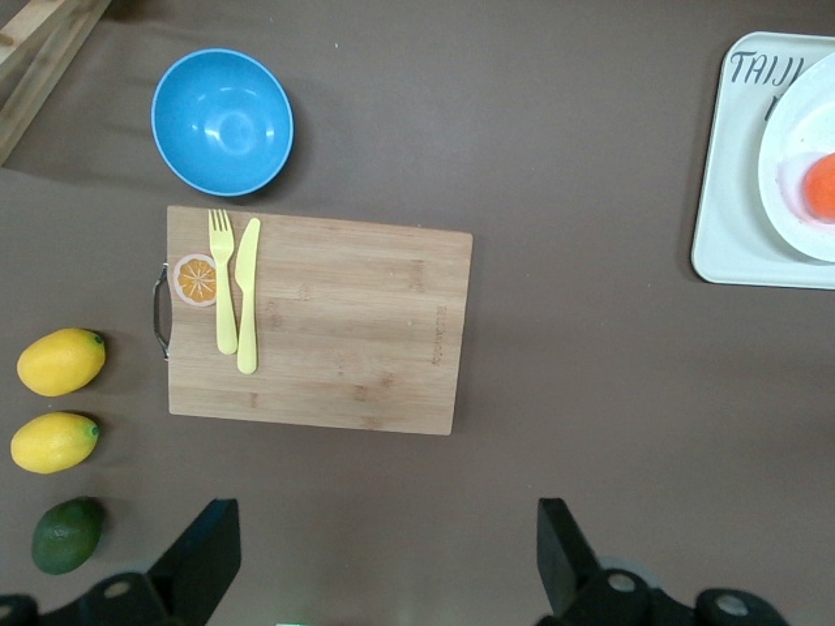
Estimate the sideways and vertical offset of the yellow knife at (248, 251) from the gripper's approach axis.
Left: 17.7 centimeters and up: 10.1 centimeters.
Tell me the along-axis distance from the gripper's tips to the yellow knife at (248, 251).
39.1 centimeters.
